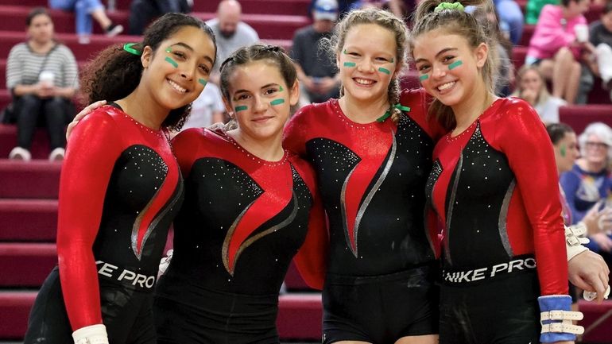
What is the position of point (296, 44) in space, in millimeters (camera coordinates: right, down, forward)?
(-76, -1064, 7195)

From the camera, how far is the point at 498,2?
827cm

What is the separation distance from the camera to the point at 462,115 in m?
2.92

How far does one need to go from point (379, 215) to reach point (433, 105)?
1.46 feet

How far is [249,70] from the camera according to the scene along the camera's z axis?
299cm

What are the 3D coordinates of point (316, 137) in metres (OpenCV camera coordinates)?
(0.04, -0.13, 3.14)

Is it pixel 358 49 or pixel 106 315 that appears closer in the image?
pixel 106 315

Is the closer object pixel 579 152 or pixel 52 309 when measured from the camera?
pixel 52 309

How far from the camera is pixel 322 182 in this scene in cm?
306

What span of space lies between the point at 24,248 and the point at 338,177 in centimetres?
308

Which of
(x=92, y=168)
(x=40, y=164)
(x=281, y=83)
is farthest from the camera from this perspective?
(x=40, y=164)

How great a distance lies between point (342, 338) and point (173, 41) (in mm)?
1144

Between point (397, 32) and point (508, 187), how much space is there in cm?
72

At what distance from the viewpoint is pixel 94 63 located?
2980 mm

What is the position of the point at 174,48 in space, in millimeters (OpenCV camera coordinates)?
(-430, -402, 2828)

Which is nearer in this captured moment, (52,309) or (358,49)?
(52,309)

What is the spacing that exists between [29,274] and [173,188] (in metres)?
3.07

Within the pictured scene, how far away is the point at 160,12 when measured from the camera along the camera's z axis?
756cm

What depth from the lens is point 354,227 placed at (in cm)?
300

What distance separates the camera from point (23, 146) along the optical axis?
646 centimetres

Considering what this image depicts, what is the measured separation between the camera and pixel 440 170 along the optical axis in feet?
9.46

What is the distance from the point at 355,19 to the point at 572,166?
10.3 feet

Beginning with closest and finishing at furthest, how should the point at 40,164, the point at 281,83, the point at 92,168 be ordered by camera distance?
the point at 92,168 < the point at 281,83 < the point at 40,164
